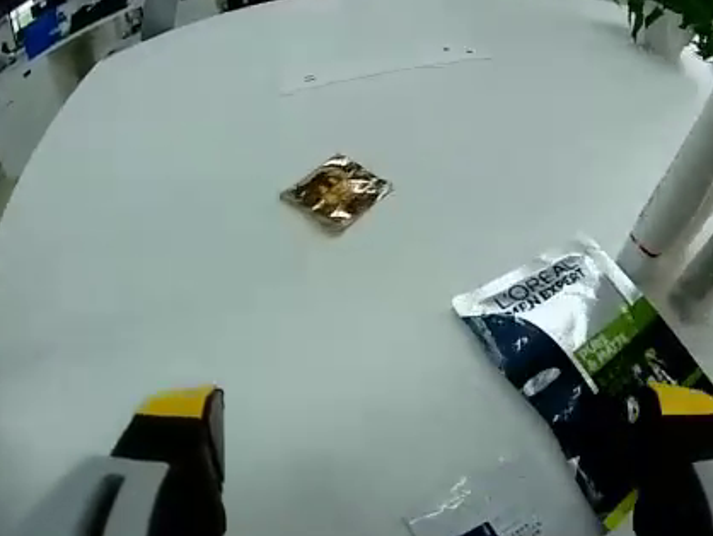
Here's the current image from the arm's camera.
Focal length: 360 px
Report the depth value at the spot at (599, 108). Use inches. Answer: 13.0 inches.
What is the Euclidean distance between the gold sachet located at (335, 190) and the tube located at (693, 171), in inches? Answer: 9.4 inches.
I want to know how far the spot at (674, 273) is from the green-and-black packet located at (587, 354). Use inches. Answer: 4.7 inches.
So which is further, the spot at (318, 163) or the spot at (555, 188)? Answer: The spot at (318, 163).
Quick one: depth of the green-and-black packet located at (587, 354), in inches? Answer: 6.6 inches.
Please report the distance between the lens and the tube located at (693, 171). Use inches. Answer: 4.7 inches.
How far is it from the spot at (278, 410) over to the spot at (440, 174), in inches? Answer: 8.1 inches.
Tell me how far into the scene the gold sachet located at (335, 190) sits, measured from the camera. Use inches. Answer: 10.5 inches.
